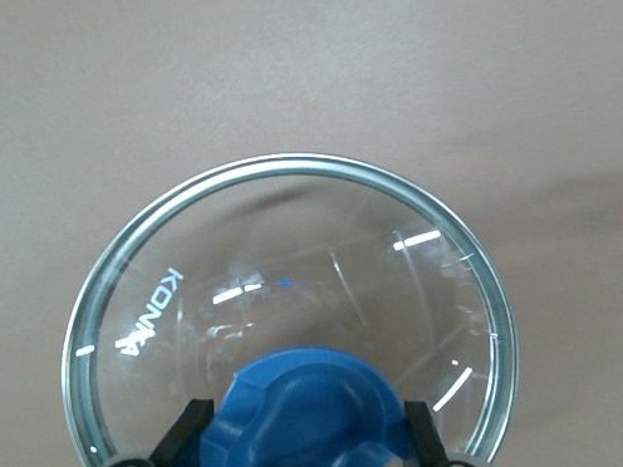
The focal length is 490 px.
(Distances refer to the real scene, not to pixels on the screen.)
| line length the point at x=121, y=167 to the point at x=516, y=106 | 21 cm |
| distance camera to the point at x=121, y=167 | 26 cm |
| the point at x=238, y=60 observed depth | 25 cm |
| range to the point at x=6, y=152 | 27 cm |
